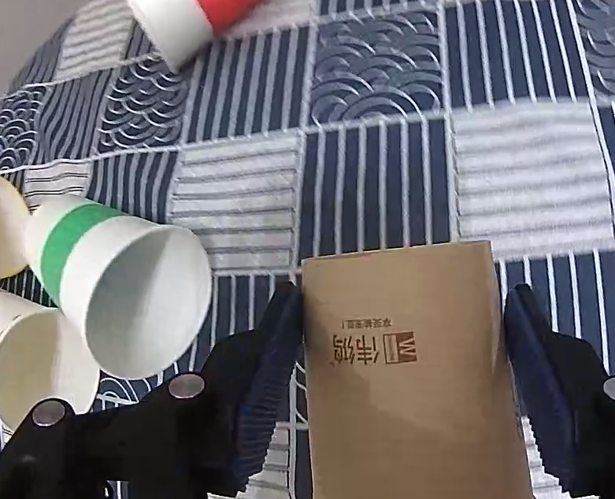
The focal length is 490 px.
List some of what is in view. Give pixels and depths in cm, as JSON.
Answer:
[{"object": "brown cup", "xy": [415, 410], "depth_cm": 10.5}]

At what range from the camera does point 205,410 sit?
83mm

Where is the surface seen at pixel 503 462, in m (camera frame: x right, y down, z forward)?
(0.044, 0.053, 0.103)

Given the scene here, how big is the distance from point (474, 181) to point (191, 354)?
162mm

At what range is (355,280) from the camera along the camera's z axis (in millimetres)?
115

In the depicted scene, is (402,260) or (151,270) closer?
(402,260)

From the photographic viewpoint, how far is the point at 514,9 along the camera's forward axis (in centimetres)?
22.2

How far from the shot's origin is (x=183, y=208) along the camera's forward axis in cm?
25.9

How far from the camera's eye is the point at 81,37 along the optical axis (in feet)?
1.097

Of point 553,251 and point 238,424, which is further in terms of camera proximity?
point 553,251

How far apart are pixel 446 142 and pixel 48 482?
0.210 meters

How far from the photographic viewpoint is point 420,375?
0.349 feet

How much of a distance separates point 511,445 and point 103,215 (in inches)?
7.44

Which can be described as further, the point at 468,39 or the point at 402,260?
the point at 468,39

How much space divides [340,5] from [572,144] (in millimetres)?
156

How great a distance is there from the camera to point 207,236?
9.84 inches

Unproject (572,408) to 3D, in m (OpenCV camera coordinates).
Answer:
(0.046, 0.031, 0.076)

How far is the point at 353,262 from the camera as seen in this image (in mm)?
117
